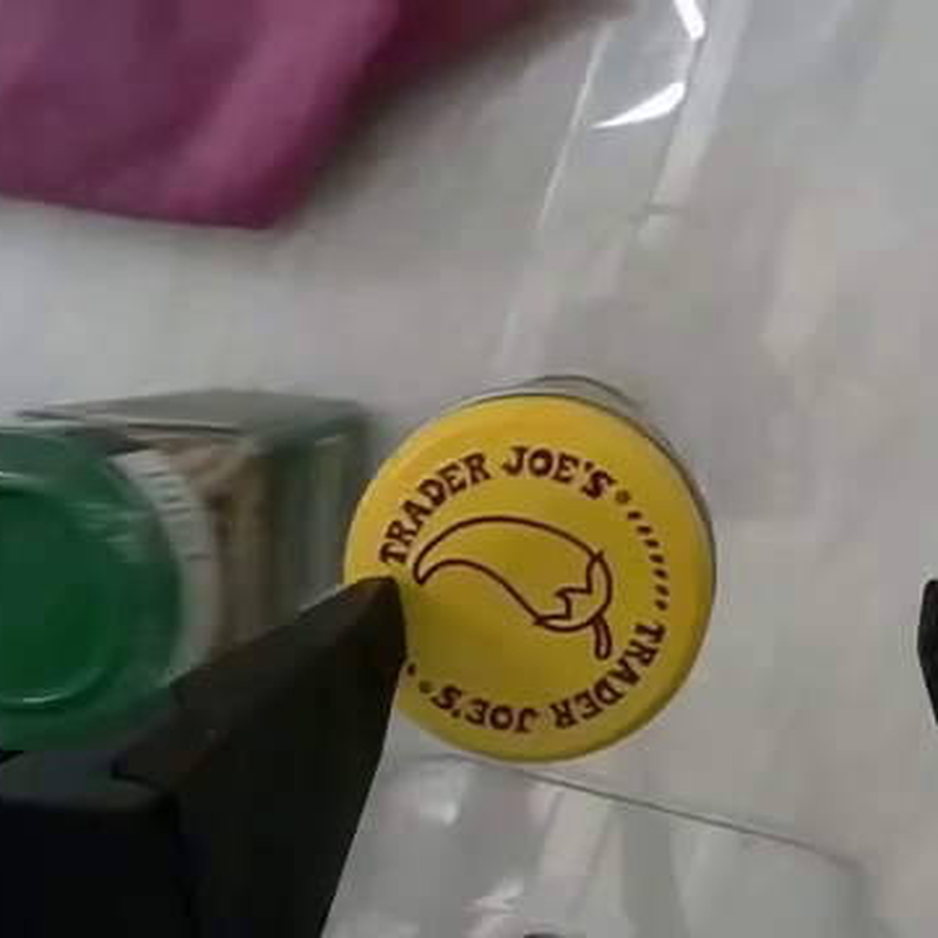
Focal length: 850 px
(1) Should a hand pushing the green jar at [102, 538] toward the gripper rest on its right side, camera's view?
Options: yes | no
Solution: no
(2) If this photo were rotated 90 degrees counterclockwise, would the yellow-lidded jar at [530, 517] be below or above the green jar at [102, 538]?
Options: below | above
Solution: above
